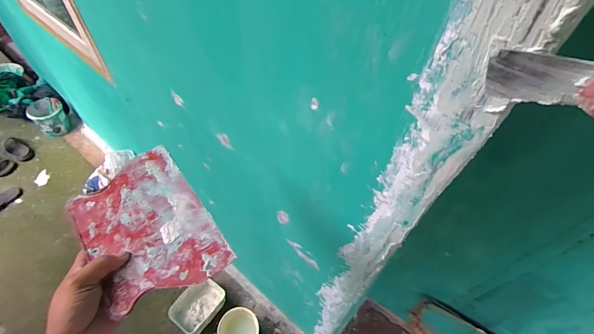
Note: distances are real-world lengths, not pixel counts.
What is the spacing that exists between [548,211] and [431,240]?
0.30 metres

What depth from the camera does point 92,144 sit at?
196.6 cm

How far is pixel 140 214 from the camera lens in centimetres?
41.5

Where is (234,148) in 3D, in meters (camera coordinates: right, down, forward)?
(-0.135, -0.040, 0.686)

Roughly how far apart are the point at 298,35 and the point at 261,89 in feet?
0.43

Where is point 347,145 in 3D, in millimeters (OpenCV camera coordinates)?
(65, -28, 418)

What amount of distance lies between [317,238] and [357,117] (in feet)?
1.14

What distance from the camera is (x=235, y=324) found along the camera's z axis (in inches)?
48.23

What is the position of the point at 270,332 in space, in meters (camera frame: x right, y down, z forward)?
(-0.109, 0.685, 1.334)

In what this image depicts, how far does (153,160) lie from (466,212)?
63.9 centimetres

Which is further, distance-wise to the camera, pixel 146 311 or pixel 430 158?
pixel 146 311

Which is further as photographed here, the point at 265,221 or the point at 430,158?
the point at 265,221

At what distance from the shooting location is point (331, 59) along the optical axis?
1.173 ft

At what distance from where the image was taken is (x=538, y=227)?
0.63 m

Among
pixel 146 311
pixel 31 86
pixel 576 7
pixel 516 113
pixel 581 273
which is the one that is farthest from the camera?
pixel 31 86

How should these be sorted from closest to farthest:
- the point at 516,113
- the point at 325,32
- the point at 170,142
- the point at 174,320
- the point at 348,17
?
the point at 348,17 < the point at 325,32 < the point at 516,113 < the point at 170,142 < the point at 174,320

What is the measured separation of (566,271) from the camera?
671 mm

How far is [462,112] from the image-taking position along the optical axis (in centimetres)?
28.8

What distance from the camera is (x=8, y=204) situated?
1.82 meters

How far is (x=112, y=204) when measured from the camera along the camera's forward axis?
0.42 m

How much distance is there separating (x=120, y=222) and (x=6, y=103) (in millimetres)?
2313

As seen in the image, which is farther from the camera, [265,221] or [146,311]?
[146,311]

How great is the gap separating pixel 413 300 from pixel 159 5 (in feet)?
3.83
